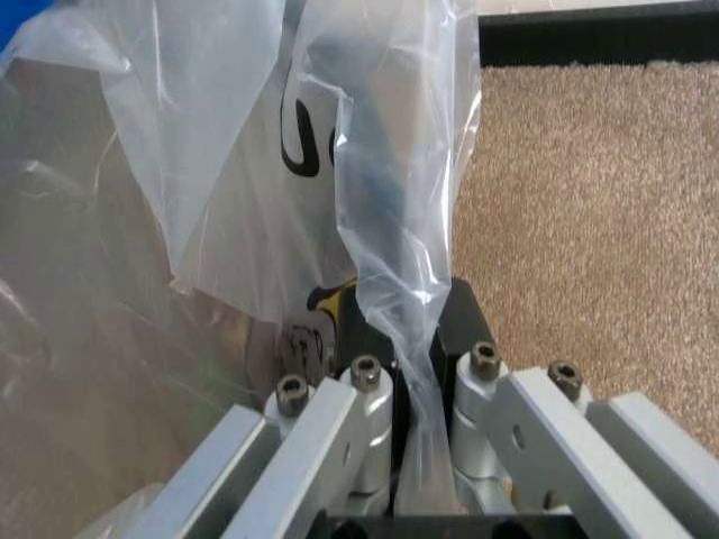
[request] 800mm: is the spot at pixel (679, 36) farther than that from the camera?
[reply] No
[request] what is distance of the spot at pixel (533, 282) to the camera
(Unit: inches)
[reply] The camera is 13.9in from the spot at pixel (533, 282).
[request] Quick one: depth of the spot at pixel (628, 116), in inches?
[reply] About 14.5in from the camera.
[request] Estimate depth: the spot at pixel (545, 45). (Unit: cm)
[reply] About 39.7cm.
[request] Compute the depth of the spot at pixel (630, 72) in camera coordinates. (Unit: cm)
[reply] The depth is 37.9cm.
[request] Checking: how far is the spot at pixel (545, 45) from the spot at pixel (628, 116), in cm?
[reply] Around 10.1cm, point to point.
